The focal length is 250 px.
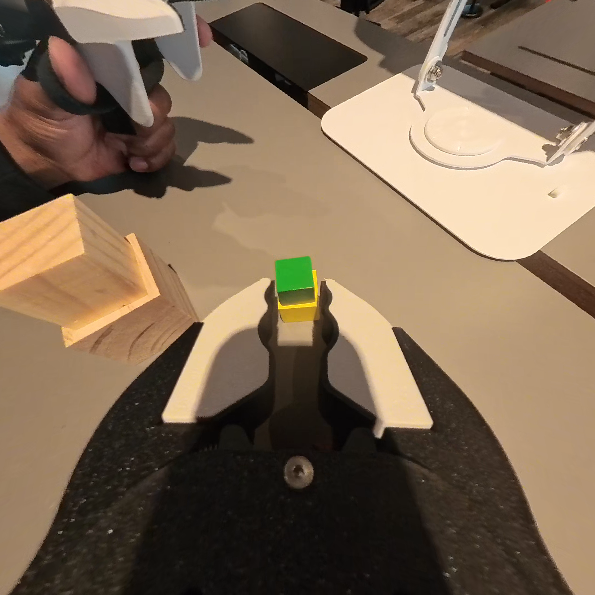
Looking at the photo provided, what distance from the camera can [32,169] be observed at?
8.15 inches

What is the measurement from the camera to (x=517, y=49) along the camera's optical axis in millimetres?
1087

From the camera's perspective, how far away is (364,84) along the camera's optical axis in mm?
280

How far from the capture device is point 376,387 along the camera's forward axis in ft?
0.228

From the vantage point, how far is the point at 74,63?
0.446ft

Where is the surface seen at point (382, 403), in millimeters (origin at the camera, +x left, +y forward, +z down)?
(-22, 65, 28)

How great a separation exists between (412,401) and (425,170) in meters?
0.216

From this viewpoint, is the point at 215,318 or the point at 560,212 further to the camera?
the point at 560,212

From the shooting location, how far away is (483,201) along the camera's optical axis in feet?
0.640

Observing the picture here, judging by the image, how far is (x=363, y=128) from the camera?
24.4cm

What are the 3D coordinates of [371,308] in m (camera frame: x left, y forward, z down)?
(-0.030, 0.101, 0.005)

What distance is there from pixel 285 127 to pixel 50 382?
0.969 feet

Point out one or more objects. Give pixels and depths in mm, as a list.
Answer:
- grey table (428, 297): 170 mm
- small green cube (294, 273): 134 mm
- large wooden cube (138, 325): 140 mm
- yellow cube (297, 312): 156 mm
- medium wooden cube (58, 257): 97 mm

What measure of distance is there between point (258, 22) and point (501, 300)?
492mm

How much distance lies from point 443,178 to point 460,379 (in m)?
0.161

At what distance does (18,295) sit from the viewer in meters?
0.097

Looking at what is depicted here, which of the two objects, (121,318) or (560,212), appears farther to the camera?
(560,212)

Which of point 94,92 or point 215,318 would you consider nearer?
point 215,318
